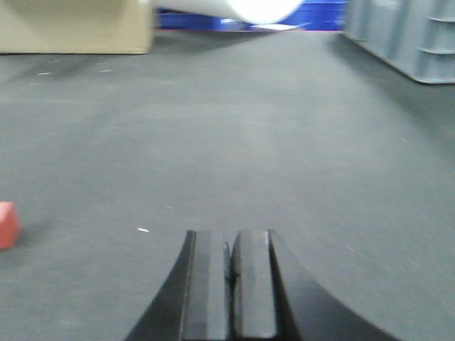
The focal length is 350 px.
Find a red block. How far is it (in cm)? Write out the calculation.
Location: (8, 224)
Edge pixels: (10, 202), (10, 247)
Size in the image = 247 - 202 = 45 px
True size ~ 4.7 cm
Depth = focal length * true size / size in the image = 350 * 4.7 / 45 = 36.6 cm
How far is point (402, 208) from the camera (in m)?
0.41
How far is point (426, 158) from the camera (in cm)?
50.2
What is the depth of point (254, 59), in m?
0.97
